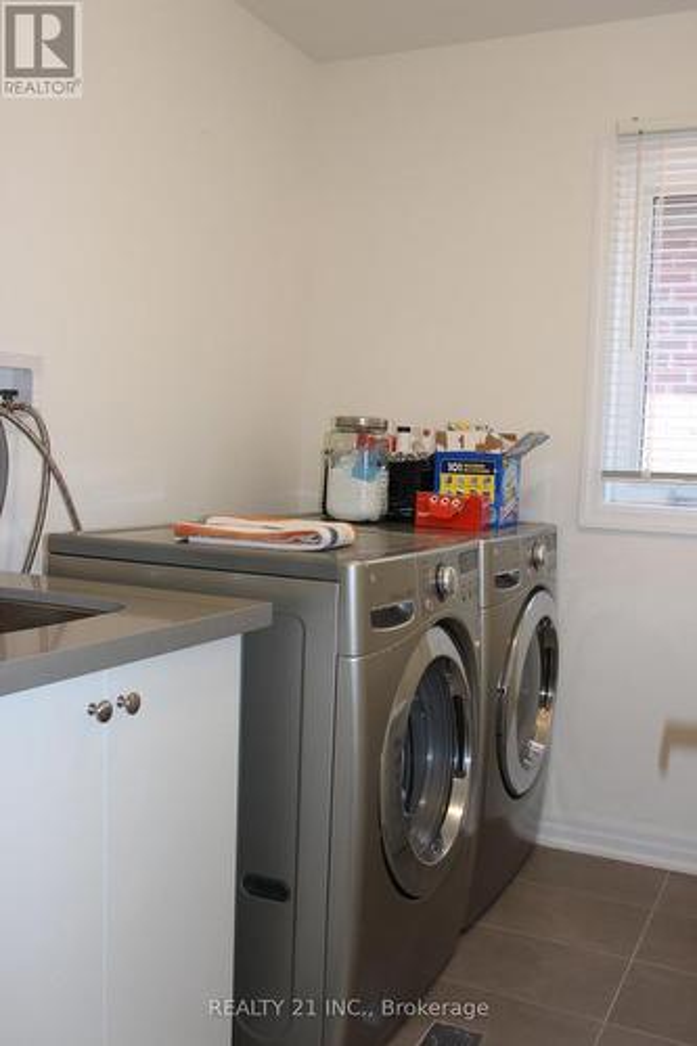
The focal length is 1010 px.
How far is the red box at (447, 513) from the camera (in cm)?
251.4
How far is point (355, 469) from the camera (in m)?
2.545
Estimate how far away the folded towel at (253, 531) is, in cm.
187.9
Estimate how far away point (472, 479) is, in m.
2.596
